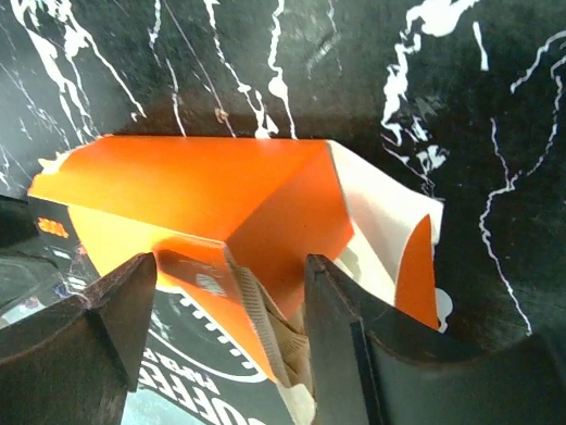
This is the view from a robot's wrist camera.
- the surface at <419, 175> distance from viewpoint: 144 millimeters
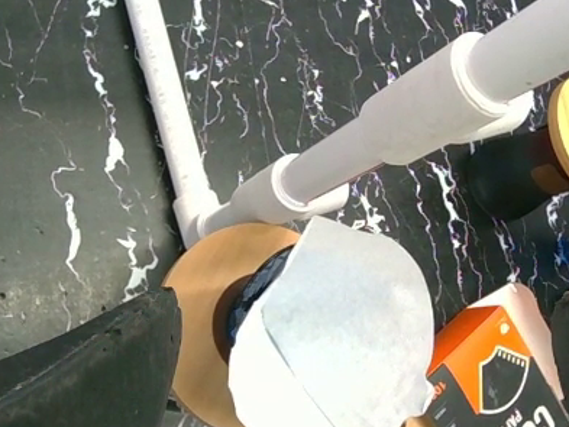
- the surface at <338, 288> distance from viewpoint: 277 millimeters
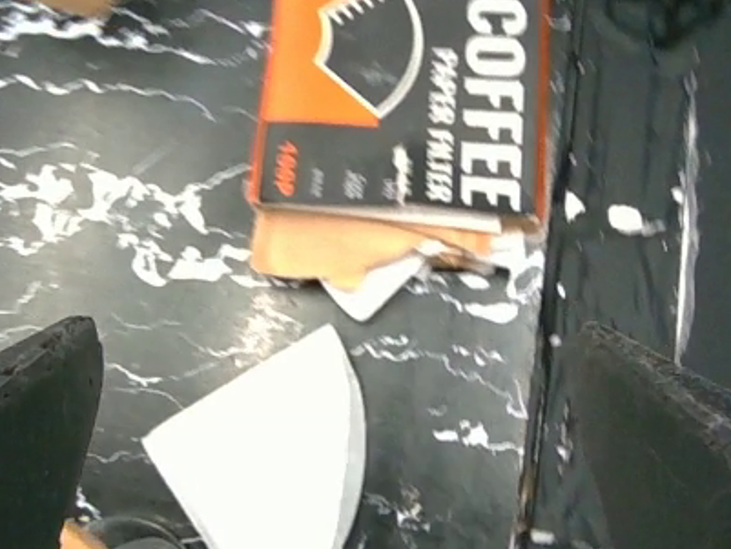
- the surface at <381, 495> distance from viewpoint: 398 millimeters
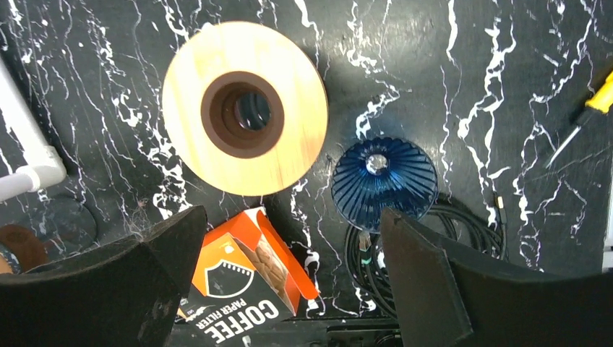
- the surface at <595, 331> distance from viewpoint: 43 millimeters
